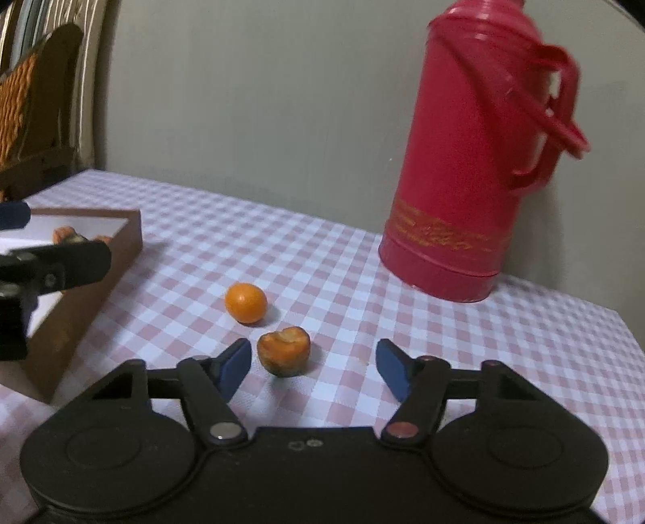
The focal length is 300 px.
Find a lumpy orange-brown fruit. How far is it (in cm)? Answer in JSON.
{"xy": [284, 352], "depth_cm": 18.3}
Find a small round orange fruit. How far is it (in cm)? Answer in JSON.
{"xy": [246, 302], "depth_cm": 21.8}
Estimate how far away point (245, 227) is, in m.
0.37
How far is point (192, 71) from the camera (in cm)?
42.4
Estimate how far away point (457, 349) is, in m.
0.23
